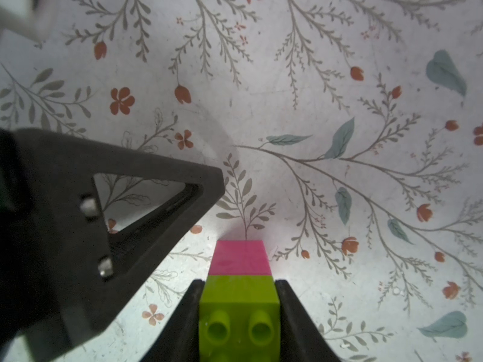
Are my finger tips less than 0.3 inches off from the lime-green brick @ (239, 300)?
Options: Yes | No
No
